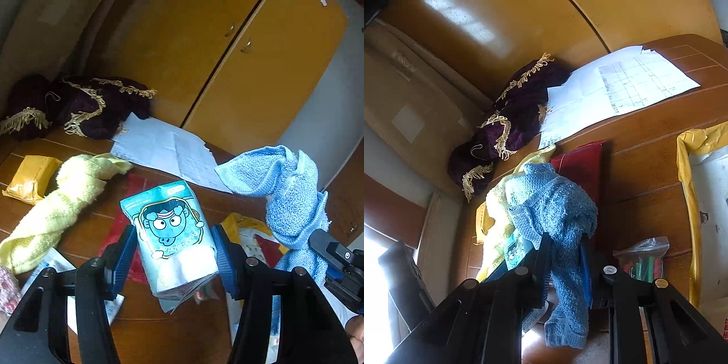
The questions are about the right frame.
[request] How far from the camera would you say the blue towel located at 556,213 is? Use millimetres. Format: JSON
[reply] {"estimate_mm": 113}
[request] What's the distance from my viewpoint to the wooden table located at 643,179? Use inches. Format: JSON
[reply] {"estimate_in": 6}
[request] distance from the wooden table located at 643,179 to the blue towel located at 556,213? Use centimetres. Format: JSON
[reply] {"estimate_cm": 10}
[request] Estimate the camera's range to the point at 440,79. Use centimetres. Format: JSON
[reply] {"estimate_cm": 40}
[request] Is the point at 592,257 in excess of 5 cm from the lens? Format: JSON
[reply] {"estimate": true}
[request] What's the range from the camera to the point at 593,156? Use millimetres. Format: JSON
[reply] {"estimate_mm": 194}
